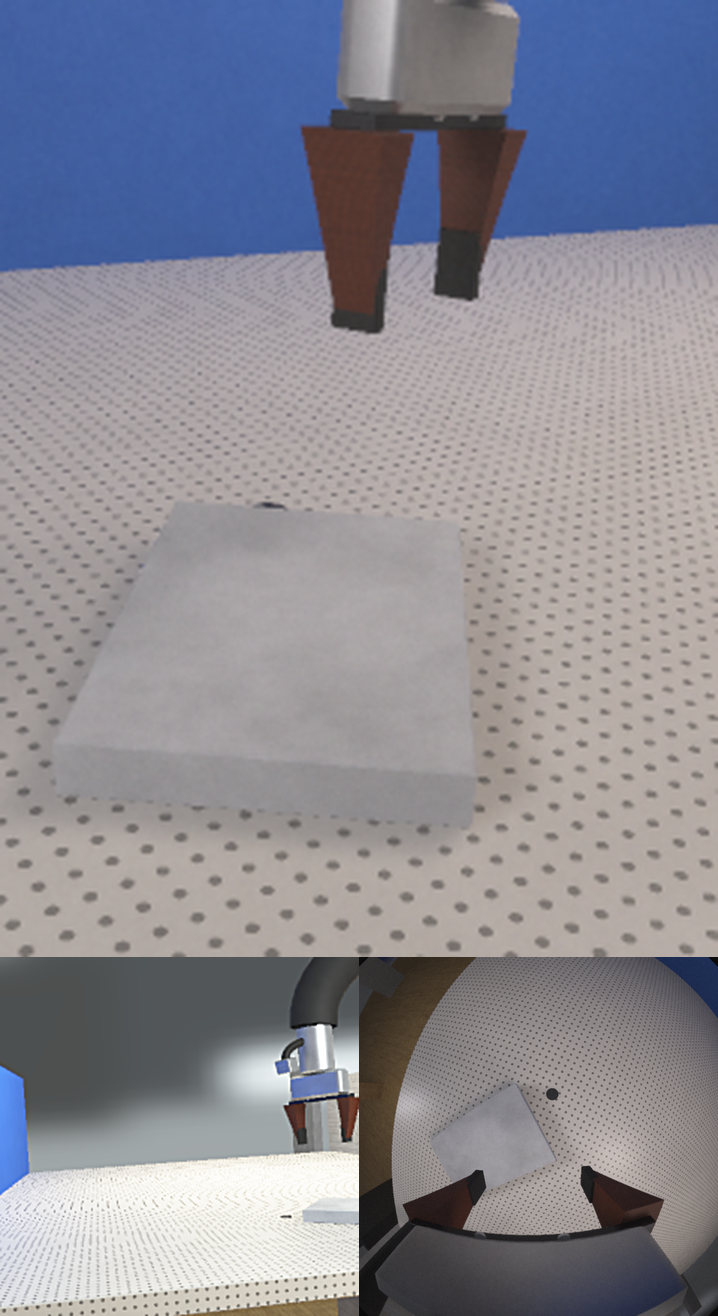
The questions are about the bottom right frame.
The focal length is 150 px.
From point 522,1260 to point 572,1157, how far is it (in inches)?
8.42

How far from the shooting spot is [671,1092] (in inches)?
8.15

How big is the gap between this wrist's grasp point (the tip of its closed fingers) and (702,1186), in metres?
0.501

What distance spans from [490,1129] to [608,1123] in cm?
18.3

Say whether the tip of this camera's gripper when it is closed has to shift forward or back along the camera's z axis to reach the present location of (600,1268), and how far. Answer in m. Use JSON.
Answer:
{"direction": "back", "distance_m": 0.097}

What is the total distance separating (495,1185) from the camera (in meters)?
0.239

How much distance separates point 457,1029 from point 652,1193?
508mm

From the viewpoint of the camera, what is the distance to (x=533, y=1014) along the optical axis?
19.8 cm

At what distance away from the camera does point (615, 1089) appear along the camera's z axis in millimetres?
216

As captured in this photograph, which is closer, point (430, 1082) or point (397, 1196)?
point (430, 1082)

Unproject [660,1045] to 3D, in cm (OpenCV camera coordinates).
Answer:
(23.1, -17.4, 19.0)

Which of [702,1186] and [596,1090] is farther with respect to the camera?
[702,1186]

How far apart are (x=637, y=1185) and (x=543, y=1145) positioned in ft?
0.676

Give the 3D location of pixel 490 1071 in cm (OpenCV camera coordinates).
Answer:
(-7.6, -10.4, 22.2)

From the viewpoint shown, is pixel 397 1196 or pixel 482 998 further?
pixel 397 1196

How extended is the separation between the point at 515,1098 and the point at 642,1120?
0.214 m

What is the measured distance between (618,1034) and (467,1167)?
343mm

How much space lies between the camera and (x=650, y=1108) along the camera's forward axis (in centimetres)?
21.8

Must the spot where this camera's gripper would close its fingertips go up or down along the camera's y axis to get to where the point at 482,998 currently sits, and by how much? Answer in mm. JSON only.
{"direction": "up", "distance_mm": 296}

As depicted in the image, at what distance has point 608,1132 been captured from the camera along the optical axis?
0.231 m

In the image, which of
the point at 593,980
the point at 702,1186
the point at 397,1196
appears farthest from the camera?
the point at 397,1196

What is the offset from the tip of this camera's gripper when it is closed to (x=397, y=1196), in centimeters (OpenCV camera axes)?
(-42.6, 14.7, 17.3)

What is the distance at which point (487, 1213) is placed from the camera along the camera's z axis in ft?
0.911

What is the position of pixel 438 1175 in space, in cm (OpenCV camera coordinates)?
(-20.8, 8.1, 26.7)

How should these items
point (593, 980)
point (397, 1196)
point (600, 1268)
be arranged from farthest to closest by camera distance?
point (397, 1196) > point (593, 980) > point (600, 1268)

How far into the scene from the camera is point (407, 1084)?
23.2cm

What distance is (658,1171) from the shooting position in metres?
0.240
